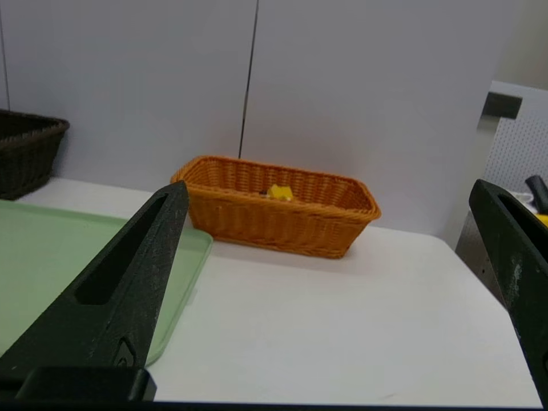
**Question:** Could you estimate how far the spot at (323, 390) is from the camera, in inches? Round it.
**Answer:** Roughly 12 inches from the viewpoint.

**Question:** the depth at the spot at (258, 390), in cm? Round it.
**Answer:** Close to 30 centimetres.

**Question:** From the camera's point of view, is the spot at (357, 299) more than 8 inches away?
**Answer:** yes

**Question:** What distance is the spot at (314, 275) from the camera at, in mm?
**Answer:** That's 486 millimetres.

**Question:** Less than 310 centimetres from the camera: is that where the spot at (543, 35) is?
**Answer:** yes

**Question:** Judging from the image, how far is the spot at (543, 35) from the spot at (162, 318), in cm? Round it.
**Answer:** I get 275 centimetres.

